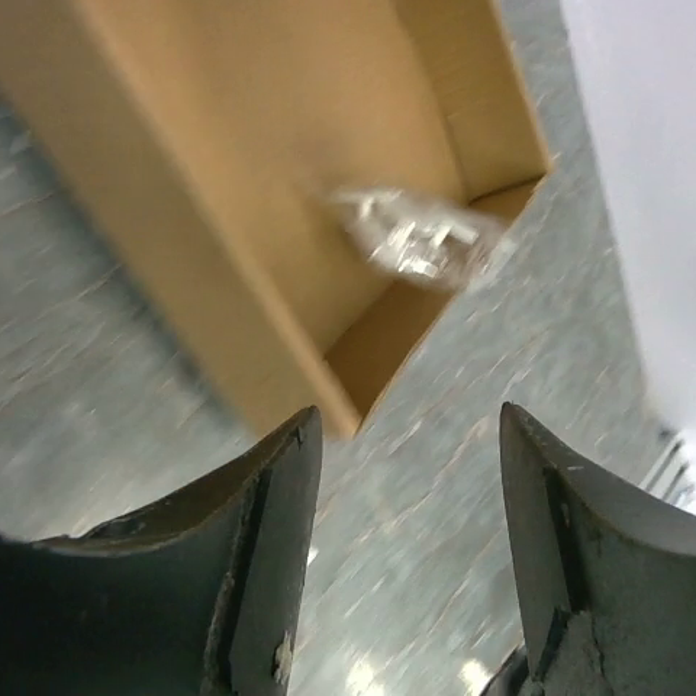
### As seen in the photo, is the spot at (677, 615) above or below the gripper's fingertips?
Below.

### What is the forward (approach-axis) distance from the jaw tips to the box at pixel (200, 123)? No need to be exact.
15cm.

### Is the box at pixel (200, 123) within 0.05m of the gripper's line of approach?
Nope.

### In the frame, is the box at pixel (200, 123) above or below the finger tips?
Above.

